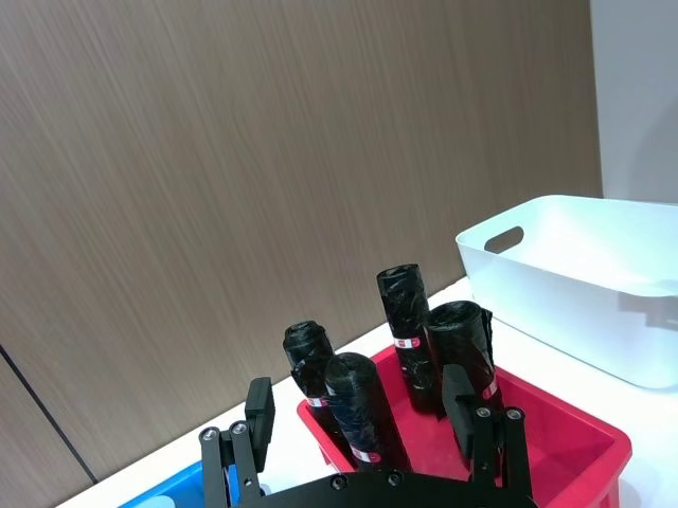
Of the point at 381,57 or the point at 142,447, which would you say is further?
the point at 381,57

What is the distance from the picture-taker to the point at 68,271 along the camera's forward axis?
1.510 ft

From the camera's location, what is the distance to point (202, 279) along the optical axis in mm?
529

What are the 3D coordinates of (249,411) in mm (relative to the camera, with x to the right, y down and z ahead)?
(-36, 65, 165)

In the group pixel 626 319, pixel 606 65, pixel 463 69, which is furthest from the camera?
pixel 606 65

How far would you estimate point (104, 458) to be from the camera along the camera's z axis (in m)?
0.511

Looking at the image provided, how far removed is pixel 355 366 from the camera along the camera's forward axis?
30.3 cm

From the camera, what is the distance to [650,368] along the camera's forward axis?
38.9 cm

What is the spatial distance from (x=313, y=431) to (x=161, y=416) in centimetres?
25.7

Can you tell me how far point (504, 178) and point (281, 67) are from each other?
42.9cm

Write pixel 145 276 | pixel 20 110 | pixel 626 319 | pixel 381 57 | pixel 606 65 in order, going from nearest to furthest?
pixel 626 319, pixel 20 110, pixel 145 276, pixel 381 57, pixel 606 65

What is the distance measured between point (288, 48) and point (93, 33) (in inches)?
8.48

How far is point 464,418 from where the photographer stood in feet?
0.511

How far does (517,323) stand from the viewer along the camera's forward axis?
0.541m

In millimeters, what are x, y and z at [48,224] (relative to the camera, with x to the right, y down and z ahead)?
(-315, -25, 444)

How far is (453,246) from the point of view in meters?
0.703

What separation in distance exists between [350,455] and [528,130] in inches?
24.45

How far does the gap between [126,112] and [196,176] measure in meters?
0.100

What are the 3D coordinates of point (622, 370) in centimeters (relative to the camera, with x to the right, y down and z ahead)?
(28.4, 12.4, 41.7)

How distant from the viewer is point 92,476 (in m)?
0.510

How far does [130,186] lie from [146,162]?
0.033 metres

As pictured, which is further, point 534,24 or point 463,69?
point 534,24

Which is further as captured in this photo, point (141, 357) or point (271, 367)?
point (271, 367)
